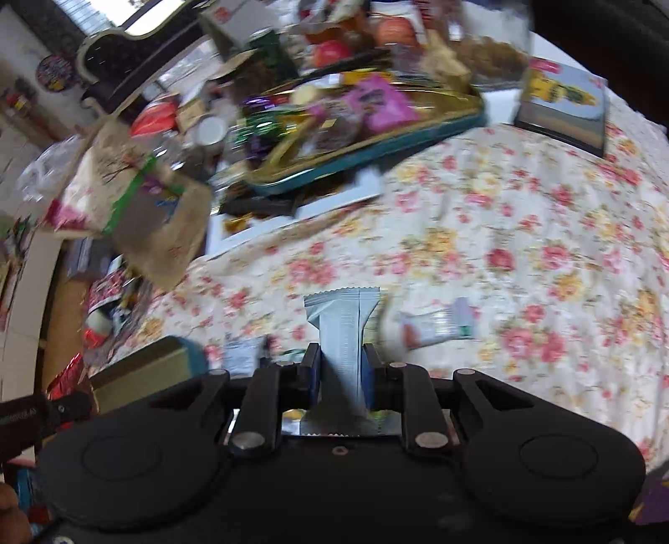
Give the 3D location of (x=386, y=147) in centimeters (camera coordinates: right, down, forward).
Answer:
(4.5, -13.3, 29.7)

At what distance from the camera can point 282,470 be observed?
0.05 m

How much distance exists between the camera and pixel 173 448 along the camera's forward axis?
1.91 inches

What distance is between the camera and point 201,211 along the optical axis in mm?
375

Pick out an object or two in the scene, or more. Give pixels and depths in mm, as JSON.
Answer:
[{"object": "book", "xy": [564, 104], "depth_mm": 236}, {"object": "floral tablecloth", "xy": [522, 260], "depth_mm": 234}, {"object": "silver-grey snack packet", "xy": [343, 330], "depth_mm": 139}]

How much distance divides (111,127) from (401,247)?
404 mm

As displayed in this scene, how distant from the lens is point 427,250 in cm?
27.1

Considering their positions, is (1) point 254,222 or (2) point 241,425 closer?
(2) point 241,425

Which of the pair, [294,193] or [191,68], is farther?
[191,68]

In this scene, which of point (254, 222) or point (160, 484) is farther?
point (254, 222)

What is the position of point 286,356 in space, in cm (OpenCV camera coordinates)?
(-4.7, 6.7, 25.6)

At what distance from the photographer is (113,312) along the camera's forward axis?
0.37 m

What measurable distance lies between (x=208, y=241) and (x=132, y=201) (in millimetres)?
117

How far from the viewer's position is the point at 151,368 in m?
0.33

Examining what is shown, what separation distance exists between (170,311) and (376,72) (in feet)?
1.26

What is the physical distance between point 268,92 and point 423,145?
0.23m

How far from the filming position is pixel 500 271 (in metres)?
0.23

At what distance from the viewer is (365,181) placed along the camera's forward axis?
0.31 m
